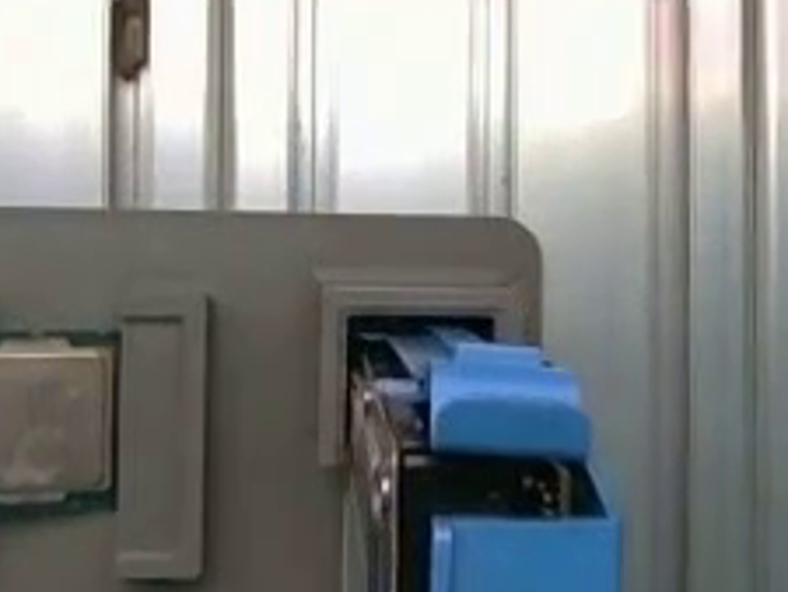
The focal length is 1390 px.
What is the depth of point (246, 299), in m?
0.296
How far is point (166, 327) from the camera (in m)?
0.287
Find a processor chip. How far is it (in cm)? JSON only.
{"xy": [26, 394], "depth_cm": 28.3}
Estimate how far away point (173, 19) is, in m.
0.306
